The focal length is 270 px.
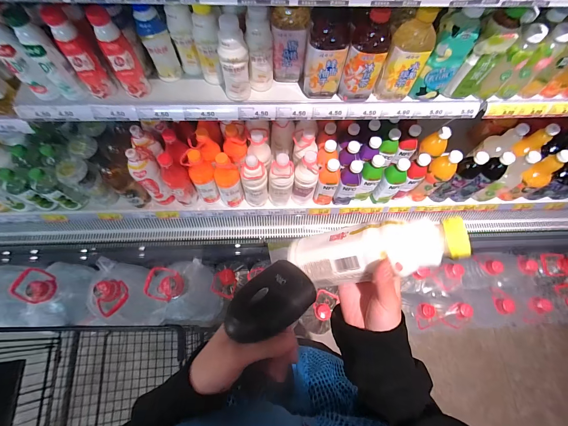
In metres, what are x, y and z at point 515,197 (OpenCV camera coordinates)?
(0.984, -0.064, 1.153)

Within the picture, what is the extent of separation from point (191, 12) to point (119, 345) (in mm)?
1013

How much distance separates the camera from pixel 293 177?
0.975m

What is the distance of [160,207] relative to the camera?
3.713 ft

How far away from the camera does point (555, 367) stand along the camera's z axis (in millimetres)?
1332

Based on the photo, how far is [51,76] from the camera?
65.0 cm

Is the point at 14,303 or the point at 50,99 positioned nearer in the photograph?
the point at 50,99

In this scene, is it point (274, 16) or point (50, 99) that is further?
point (50, 99)

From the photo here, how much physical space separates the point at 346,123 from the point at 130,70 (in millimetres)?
720

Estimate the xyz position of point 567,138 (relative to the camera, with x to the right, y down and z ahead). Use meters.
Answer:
(1.122, -0.294, 1.075)

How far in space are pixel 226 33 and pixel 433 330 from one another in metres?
1.503

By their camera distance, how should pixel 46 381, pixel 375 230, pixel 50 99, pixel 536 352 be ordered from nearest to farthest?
pixel 375 230
pixel 50 99
pixel 46 381
pixel 536 352

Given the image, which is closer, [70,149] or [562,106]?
[562,106]

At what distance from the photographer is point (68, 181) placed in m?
0.885

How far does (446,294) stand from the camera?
3.694ft

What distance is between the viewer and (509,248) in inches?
55.68

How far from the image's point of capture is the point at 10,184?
949 mm

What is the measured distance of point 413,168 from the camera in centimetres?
98.3

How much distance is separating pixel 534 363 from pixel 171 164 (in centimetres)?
188.0

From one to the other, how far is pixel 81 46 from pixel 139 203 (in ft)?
1.882

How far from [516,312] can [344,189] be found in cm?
96.9

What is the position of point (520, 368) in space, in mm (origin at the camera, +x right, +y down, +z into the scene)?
(1146, 753, 1318)

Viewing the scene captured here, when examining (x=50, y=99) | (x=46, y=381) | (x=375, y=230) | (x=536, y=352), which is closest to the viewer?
(x=375, y=230)
